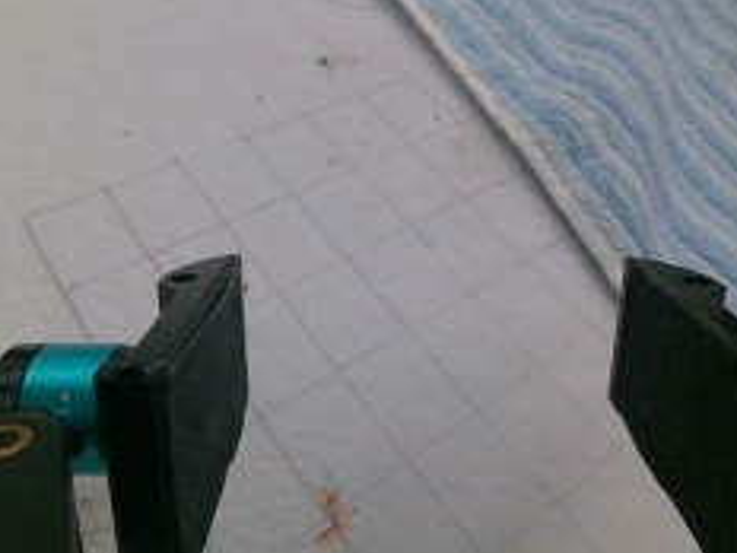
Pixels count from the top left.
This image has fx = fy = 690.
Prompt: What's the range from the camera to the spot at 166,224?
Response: 0.17 m

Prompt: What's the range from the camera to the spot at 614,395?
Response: 0.11 m

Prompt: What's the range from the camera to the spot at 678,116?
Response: 0.22 m

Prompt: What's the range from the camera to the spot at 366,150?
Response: 0.19 m

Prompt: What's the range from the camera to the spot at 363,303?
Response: 0.16 m

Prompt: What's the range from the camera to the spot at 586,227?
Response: 0.19 m

